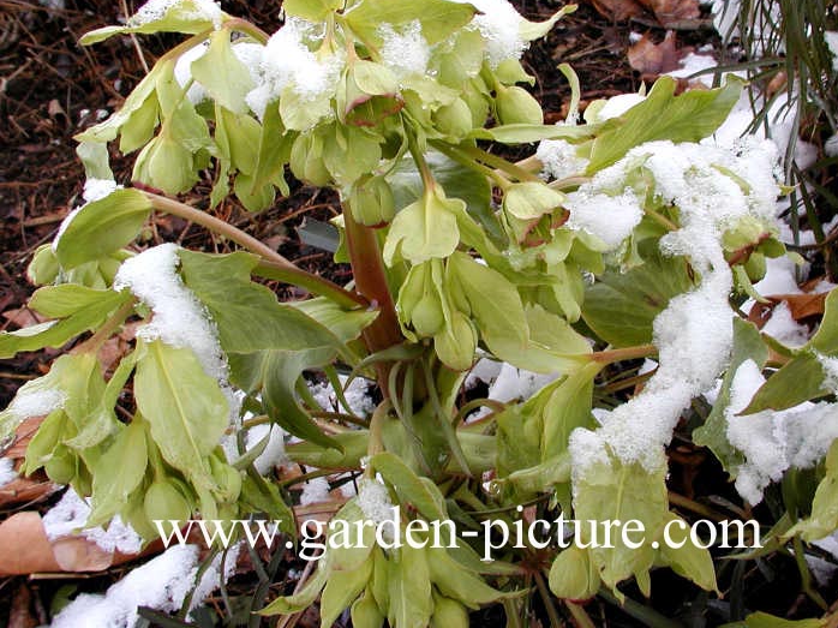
[request] Is the thick green stem seen at (258, 249) less than 0.8 m away from where the picture was taken? Write 1 for yes and 0 for no.
[reply] 1
[request] Is the palmate leaf seen at (250, 307) less than 1 m away from where the picture was taken? Write 1 for yes and 0 for no.
[reply] 1
[request] Is the spot at (496, 52) less than 0.3 m away from where the picture was taken? Write 1 for yes and 0 for no.
[reply] 0
[request] Is the spot at (125, 303) less than 0.4 m away from where the picture was taken? Write 1 for yes and 0 for no.
[reply] 0
[request] Is the spot at (55, 507) less than 0.7 m away from where the picture was taken? Write 1 for yes and 0 for no.
[reply] 0
[request] Is the spot at (683, 245) less than 0.4 m away from where the picture was taken? Write 1 for yes and 0 for no.
[reply] 0
